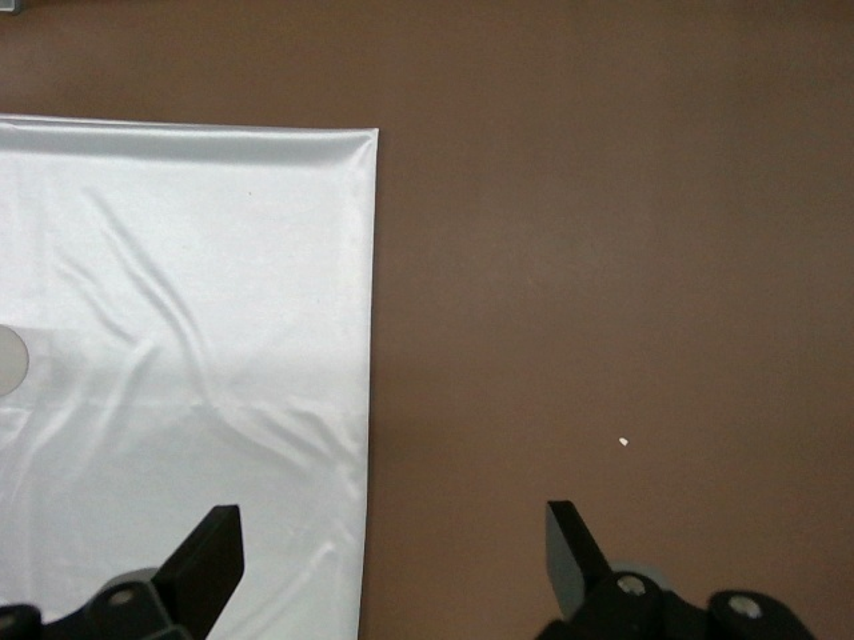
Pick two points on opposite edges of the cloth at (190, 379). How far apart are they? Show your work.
Real span: about 41.0 cm
Edges: (27, 374), (367, 385)
Apparent span = sqrt((367 - 27)^2 + (385 - 374)^2) = 340 px
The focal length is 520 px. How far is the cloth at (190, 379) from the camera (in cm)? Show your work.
Depth = focal length * real span / apparent span = 520 * 41.0 / 340 = 62.7 cm
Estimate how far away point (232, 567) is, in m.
0.143
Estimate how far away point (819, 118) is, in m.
0.582
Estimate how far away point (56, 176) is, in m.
0.603
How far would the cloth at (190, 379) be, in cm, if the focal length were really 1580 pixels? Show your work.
Depth = focal length * real span / apparent span = 1580 * 41.0 / 340 = 190.5 cm
